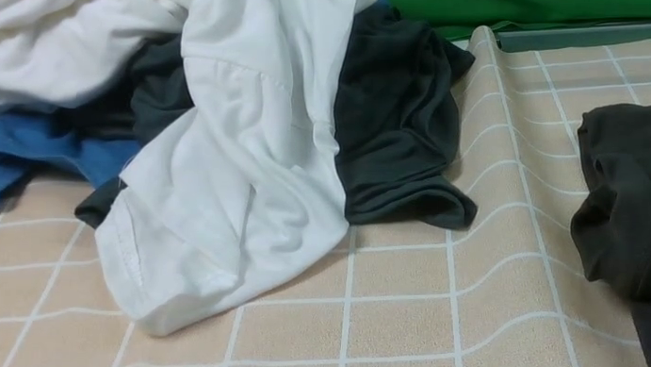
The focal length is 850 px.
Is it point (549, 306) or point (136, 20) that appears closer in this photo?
point (549, 306)

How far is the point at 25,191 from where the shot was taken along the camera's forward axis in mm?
498

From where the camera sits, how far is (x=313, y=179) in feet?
1.44

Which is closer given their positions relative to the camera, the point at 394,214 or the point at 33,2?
the point at 394,214

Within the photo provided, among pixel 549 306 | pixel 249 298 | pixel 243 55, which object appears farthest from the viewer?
pixel 243 55

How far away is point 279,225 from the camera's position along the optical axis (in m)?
0.42

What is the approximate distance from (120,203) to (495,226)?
18.2 centimetres

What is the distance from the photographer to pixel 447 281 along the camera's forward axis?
1.260 feet

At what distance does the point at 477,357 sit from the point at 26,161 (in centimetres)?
30.4

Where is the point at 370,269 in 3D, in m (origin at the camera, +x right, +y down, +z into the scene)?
(0.021, 0.040, 0.398)

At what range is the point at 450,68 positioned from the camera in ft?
1.77

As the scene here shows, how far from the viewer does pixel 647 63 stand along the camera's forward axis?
554 mm

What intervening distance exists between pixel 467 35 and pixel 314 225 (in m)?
0.28

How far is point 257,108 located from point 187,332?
0.13m

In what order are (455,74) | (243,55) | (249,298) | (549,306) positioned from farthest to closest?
(455,74) > (243,55) > (249,298) > (549,306)

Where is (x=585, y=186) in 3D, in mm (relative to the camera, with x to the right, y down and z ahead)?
(137, 1, 438)

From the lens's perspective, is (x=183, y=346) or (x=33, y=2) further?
(x=33, y=2)

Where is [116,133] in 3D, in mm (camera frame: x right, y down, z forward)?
(-121, -29, 518)

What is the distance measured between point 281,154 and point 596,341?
190 millimetres

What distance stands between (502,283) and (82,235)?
0.22m

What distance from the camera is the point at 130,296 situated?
1.276ft

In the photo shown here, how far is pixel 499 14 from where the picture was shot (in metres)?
0.64

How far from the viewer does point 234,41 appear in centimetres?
47.3
